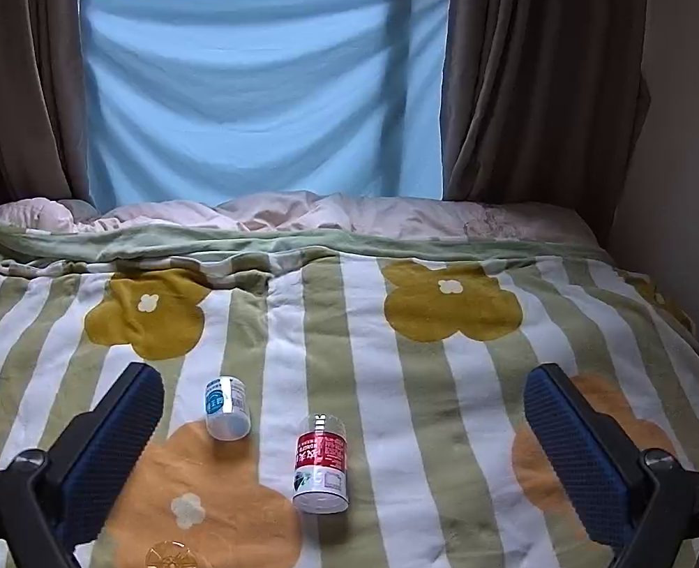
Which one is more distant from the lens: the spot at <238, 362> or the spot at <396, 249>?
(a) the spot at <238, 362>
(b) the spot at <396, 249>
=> (b) the spot at <396, 249>
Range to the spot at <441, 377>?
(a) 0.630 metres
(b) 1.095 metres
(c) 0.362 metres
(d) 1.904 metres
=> (a) 0.630 metres
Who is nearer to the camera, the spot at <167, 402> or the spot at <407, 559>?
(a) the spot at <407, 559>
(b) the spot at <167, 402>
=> (a) the spot at <407, 559>
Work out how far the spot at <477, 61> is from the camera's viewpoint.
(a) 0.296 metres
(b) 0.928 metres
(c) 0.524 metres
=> (b) 0.928 metres
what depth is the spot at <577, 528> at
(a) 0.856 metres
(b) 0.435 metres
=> (b) 0.435 metres
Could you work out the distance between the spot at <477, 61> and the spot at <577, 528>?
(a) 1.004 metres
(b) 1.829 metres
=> (a) 1.004 metres
